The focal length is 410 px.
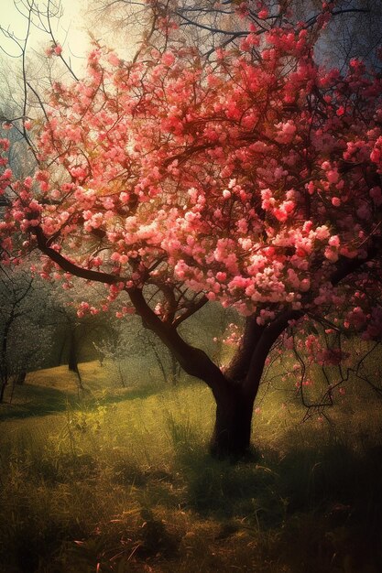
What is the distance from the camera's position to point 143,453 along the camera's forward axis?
7012mm

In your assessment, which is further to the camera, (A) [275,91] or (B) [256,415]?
(B) [256,415]

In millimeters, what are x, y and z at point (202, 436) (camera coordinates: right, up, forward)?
(219, -2749, 7570)

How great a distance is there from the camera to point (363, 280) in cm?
747

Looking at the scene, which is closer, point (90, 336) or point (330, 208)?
point (330, 208)

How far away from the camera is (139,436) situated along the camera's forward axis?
308 inches

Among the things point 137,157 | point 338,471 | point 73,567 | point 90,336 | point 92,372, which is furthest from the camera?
point 90,336

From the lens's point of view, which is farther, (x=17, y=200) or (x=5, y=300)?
(x=5, y=300)

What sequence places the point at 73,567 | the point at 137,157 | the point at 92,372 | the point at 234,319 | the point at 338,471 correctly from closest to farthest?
the point at 73,567 → the point at 338,471 → the point at 137,157 → the point at 234,319 → the point at 92,372

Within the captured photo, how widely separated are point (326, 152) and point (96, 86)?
11.9 feet

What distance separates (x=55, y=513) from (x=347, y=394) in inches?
285

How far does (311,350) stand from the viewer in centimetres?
984

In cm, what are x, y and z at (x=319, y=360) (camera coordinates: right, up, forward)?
(235, -135, 754)

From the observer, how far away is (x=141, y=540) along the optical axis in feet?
14.9

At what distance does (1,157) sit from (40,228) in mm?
1500

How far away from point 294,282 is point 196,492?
3426 mm

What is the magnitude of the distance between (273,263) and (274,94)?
113 inches

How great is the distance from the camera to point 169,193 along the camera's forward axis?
702 cm

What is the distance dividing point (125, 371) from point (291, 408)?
15.1 metres

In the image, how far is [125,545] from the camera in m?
4.48

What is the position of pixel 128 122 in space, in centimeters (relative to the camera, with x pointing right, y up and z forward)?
(-100, 263, 659)

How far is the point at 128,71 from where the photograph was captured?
220 inches

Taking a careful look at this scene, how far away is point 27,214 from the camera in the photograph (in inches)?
232
